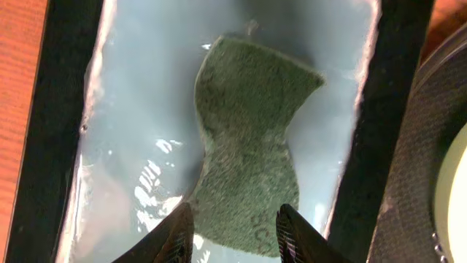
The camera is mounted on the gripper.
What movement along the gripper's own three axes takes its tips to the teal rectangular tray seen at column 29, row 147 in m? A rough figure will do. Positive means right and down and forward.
[-0.10, -0.02, 0.02]
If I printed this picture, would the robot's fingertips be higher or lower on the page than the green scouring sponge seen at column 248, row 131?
lower
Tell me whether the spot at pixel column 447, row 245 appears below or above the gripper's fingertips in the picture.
below
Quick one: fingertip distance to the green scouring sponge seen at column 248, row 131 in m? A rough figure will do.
0.05
